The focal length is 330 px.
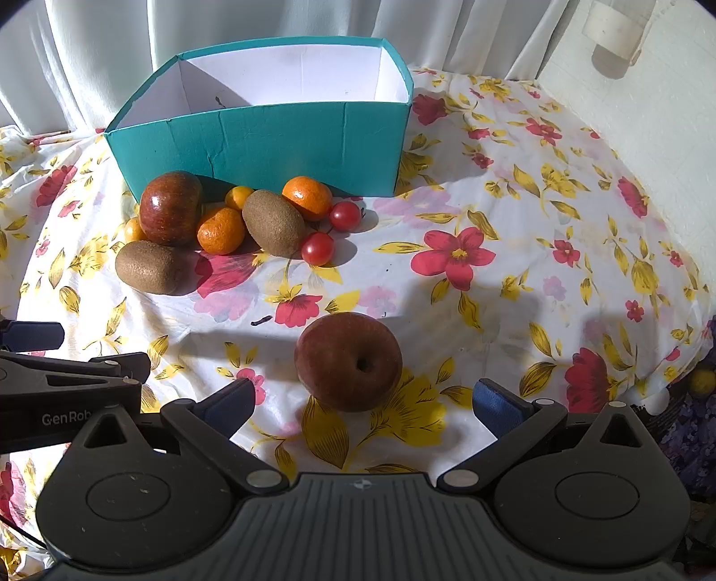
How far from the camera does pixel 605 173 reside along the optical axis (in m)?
0.414

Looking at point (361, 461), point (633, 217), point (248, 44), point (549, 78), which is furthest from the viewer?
point (549, 78)

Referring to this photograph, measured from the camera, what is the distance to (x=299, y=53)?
1.129 ft

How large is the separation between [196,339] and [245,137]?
0.174 m

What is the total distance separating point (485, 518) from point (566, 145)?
588 mm

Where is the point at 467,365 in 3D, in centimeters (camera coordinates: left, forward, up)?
(-8.3, 25.2, -5.1)

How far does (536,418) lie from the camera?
0.247ft

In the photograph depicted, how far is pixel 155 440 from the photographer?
0.240 ft

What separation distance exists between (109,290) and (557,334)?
42.6cm

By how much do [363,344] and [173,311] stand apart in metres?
0.171

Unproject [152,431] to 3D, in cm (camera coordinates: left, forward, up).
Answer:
(5.7, 7.3, -3.5)

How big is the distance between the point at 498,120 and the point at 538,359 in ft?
1.253

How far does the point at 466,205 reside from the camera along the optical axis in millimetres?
334

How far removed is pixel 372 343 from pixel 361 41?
38.3 centimetres

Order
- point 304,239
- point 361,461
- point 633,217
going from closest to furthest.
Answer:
1. point 361,461
2. point 304,239
3. point 633,217

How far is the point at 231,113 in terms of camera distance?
0.735 feet

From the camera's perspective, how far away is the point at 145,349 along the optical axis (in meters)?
0.230

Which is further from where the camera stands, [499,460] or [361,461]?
[361,461]

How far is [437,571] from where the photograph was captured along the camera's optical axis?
0.034m

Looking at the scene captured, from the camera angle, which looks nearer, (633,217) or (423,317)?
(423,317)

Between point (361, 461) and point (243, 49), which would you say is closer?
point (361, 461)

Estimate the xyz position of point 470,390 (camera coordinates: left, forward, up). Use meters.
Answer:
(-0.083, 0.243, -0.069)

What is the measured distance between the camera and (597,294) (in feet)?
0.981
